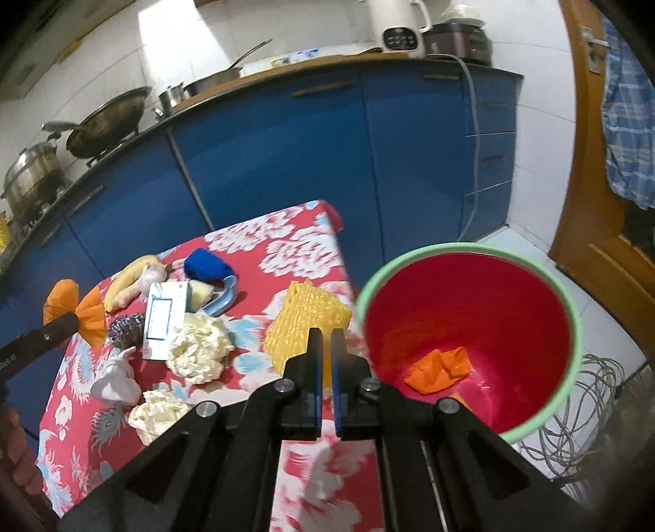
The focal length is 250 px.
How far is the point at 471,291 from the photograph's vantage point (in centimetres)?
31.3

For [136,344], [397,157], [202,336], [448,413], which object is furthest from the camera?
[397,157]

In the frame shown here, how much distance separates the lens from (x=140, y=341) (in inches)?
9.83

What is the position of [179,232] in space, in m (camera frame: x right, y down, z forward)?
(-0.374, -0.099, 0.561)

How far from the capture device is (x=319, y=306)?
5.73 inches

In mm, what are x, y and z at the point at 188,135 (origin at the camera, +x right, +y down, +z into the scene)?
(-306, -303, 440)

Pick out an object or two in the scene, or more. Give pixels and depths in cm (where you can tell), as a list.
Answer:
- red bin (471, 303): 32.5 cm
- orange scrap (438, 366): 38.7 cm
- yellow foam net (305, 323)

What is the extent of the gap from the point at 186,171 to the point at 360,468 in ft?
2.03

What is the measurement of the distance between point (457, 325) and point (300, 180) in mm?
484

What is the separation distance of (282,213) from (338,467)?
37.9 cm

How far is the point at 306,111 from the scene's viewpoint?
0.50 metres

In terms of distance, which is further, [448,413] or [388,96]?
[388,96]

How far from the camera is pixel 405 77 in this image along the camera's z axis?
507 mm

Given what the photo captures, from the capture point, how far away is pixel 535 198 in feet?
2.68

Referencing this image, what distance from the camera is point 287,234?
362 millimetres

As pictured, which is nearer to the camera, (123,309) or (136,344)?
(136,344)

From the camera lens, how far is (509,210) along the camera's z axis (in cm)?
99.2

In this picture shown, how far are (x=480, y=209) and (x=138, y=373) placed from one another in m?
1.18
